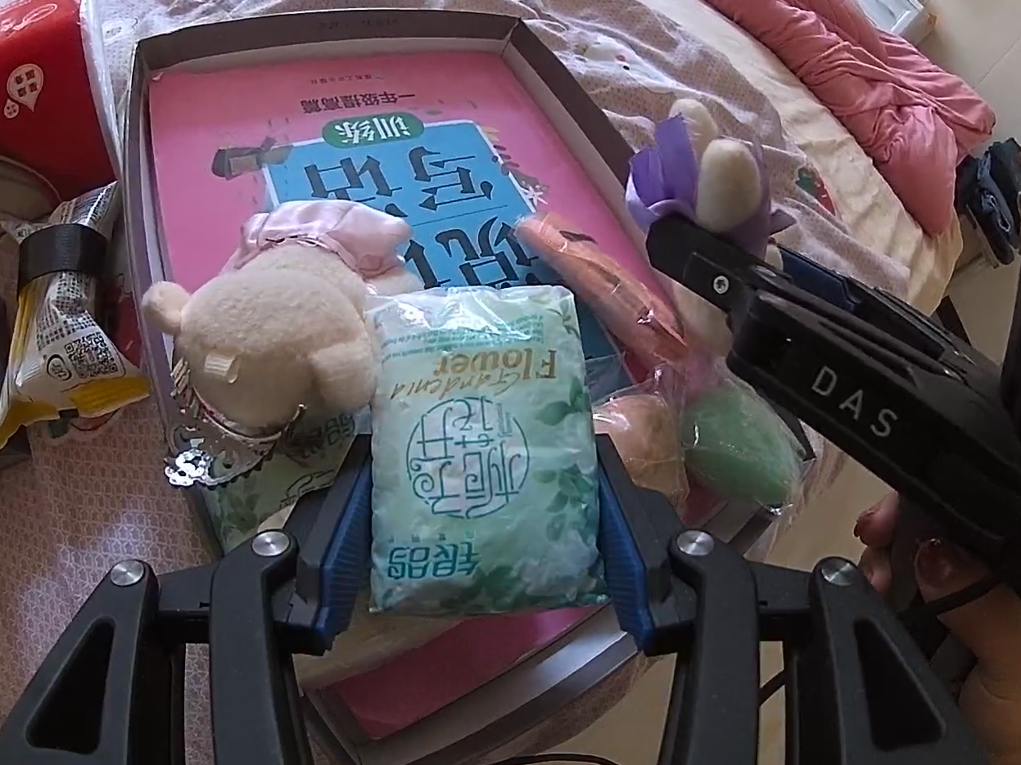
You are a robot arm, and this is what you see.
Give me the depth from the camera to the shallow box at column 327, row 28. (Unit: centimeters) 22.4
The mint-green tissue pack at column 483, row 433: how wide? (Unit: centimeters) 4.6
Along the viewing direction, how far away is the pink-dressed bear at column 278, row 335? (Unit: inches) 3.8
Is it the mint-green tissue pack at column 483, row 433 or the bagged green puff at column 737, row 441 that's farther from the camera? bagged green puff
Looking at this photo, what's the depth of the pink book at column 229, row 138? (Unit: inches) 7.6
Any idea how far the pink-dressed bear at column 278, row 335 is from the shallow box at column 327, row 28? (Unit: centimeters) 20.5
